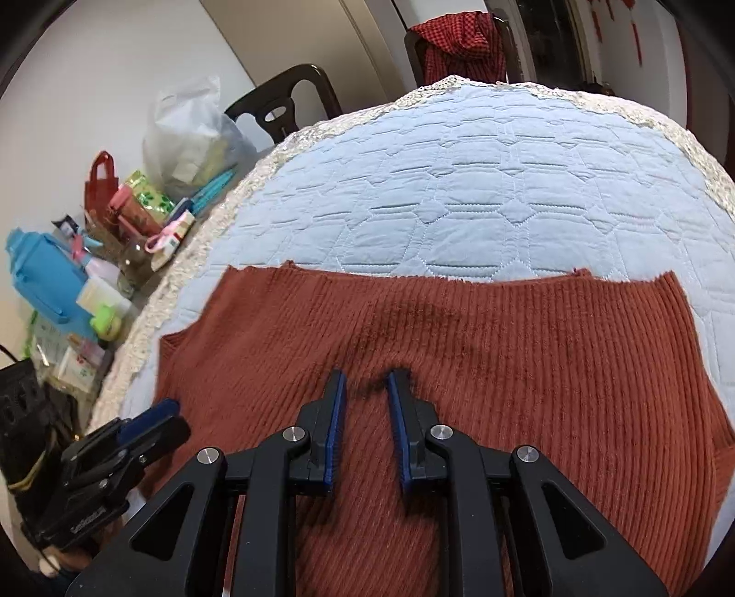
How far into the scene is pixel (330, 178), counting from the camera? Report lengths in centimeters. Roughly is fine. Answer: Around 29 centimeters
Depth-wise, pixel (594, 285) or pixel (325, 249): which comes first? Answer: Pixel (594, 285)
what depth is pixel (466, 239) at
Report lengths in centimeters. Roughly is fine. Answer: Around 16 centimeters
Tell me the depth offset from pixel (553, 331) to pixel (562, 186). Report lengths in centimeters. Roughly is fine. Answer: Around 5 centimeters
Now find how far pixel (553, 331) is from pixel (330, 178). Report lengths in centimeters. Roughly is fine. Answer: Around 27 centimeters
